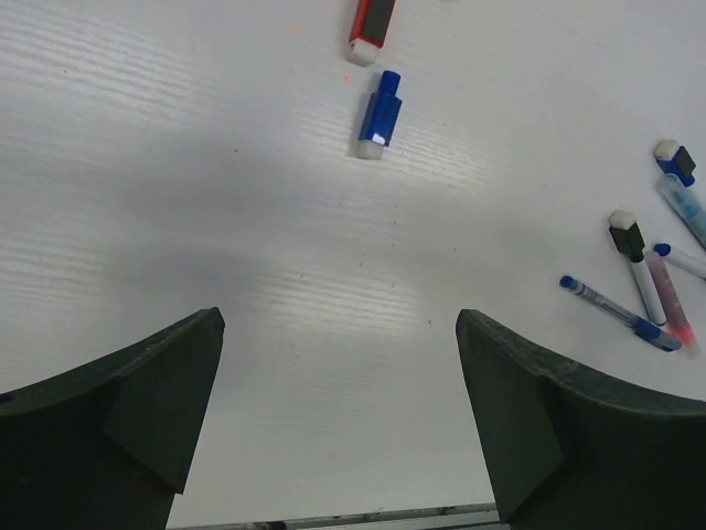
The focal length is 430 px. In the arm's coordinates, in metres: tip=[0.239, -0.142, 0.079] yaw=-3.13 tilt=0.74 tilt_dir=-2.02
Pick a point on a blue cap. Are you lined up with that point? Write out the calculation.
Blue cap: at (663, 248)
Spot straight below the gripper: (291, 272)
Error right in the picture: about 0.269 m
Error up in the picture: about -0.009 m (measured parallel to the ground, though from here the point appears above the landing spot)
Picture right, in the arm's axes = (cos(yaw), sin(yaw)) = (cos(-3.13), sin(-3.13)) = (-1.000, -0.012)
Picture up, in the arm's axes = (-sin(yaw), cos(yaw)) = (0.012, -1.000)
Move = error right * picture right + error up * picture up = 0.269 * (-1.000, -0.012) + (-0.009) * (0.012, -1.000) = (-0.269, 0.006) m
Goal = tip + move = (0.239, -0.142) + (-0.269, 0.006) = (-0.030, -0.136) m
Distance to move = sqrt((-0.269)^2 + 0.006^2) = 0.269 m
Lined up (within 0.02 m)? 0.269 >= 0.02, so no
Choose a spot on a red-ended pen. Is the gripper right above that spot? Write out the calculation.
Red-ended pen: at (368, 30)
Spot straight below the gripper: (291, 272)
Error right in the picture: about 0.036 m
Error up in the picture: about 0.109 m
Picture right, in the arm's axes = (cos(yaw), sin(yaw)) = (cos(-3.13), sin(-3.13)) = (-1.000, -0.012)
Picture up, in the arm's axes = (-sin(yaw), cos(yaw)) = (0.012, -1.000)
Move = error right * picture right + error up * picture up = 0.036 * (-1.000, -0.012) + 0.109 * (0.012, -1.000) = (-0.035, -0.109) m
Goal = tip + move = (0.239, -0.142) + (-0.035, -0.109) = (0.204, -0.251) m
Distance to move = sqrt((-0.035)^2 + (-0.109)^2) = 0.114 m
Lined up (within 0.02 m)? 0.114 >= 0.02, so no
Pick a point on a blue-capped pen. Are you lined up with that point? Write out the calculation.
Blue-capped pen: at (645, 330)
Spot straight below the gripper: (291, 272)
Error right in the picture: about 0.264 m
Error up in the picture: about -0.070 m
Picture right, in the arm's axes = (cos(yaw), sin(yaw)) = (cos(-3.13), sin(-3.13)) = (-1.000, -0.012)
Picture up, in the arm's axes = (-sin(yaw), cos(yaw)) = (0.012, -1.000)
Move = error right * picture right + error up * picture up = 0.264 * (-1.000, -0.012) + (-0.070) * (0.012, -1.000) = (-0.265, 0.067) m
Goal = tip + move = (0.239, -0.142) + (-0.265, 0.067) = (-0.026, -0.075) m
Distance to move = sqrt((-0.265)^2 + 0.067^2) = 0.273 m
Lined up (within 0.02 m)? 0.273 >= 0.02, so no
